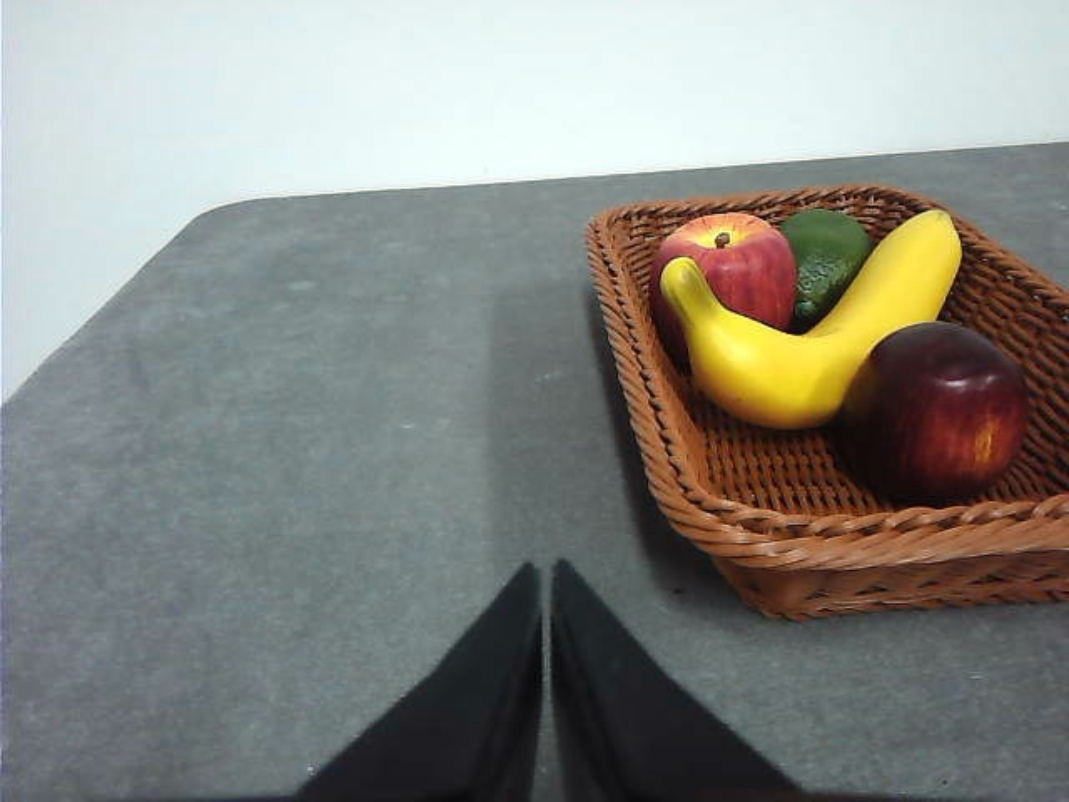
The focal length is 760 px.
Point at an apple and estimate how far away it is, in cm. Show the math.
Pixel: (932, 416)
Endpoints: (889, 497), (979, 335)
Span in the image = √((979 - 889)² + (497 - 335)²) = 185 px
Real span ≈ 6.6 cm
Distance = focal length · real span / span in the image = 760 · 6.6 / 185 = 27.1 cm
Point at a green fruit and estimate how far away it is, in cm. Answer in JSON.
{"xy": [829, 241], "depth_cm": 38.6}
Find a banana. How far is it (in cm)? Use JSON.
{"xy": [777, 380], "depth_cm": 29.6}
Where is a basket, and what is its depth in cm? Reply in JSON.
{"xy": [807, 543], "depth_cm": 20.6}
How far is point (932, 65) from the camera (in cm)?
66.7
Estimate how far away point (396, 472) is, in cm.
34.1
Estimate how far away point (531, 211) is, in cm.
63.4
